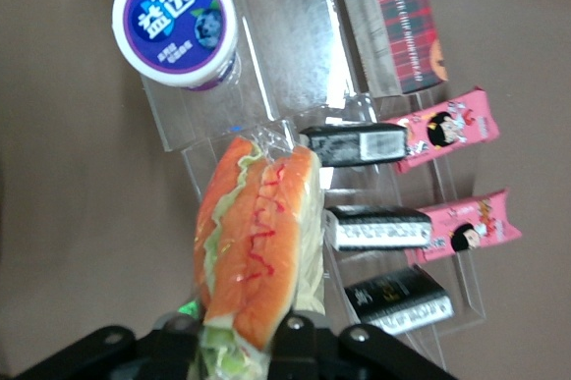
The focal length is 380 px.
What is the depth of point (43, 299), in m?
0.407
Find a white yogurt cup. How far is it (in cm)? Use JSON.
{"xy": [174, 24], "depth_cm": 16.6}
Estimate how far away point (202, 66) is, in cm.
17.0
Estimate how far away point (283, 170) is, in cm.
15.3
